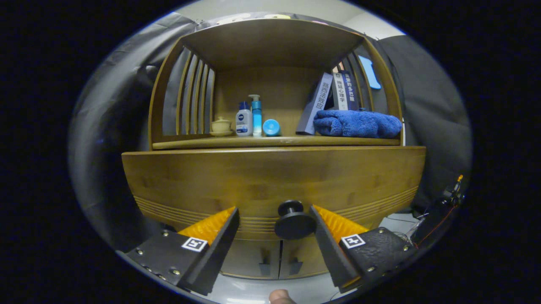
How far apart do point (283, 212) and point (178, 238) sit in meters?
0.11

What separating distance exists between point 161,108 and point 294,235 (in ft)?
1.19

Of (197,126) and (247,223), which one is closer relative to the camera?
(247,223)

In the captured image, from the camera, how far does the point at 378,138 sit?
8.22 inches

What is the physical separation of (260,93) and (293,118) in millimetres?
187

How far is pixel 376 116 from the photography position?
0.20 metres

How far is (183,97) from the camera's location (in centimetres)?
29.6

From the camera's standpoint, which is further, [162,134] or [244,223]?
[162,134]

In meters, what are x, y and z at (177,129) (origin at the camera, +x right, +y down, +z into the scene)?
(-0.259, -0.088, 0.303)

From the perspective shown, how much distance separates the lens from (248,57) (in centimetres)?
40.4

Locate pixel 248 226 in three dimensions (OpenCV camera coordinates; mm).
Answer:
(-31, 99, 150)

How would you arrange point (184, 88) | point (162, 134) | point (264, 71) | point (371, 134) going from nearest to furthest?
point (371, 134)
point (162, 134)
point (184, 88)
point (264, 71)

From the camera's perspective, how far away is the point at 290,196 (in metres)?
0.14

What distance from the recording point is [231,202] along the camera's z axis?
145mm

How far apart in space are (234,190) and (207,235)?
67mm

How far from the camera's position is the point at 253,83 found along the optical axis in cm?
51.9

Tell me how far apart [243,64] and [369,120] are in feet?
1.84

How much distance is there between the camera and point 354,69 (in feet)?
1.02

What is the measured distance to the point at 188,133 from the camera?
0.36m

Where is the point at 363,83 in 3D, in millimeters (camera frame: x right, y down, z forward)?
(277, -261, 295)

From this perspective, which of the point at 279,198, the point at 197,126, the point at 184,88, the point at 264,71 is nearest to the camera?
the point at 279,198

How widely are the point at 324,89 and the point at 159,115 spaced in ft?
1.50

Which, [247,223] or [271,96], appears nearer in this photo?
[247,223]
